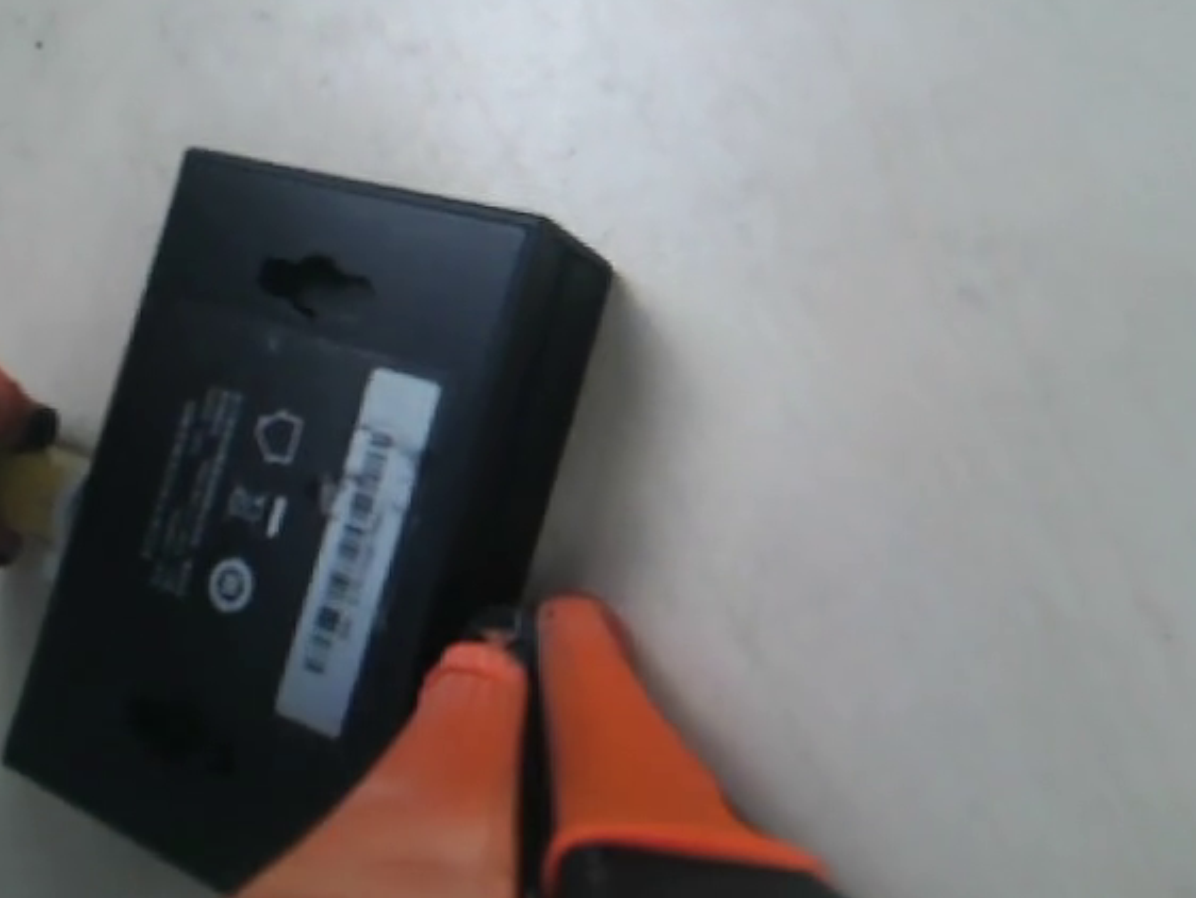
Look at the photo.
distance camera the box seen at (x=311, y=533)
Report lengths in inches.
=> 4.4 in
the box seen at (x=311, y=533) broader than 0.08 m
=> Nope
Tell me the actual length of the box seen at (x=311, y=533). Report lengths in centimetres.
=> 7.8 cm
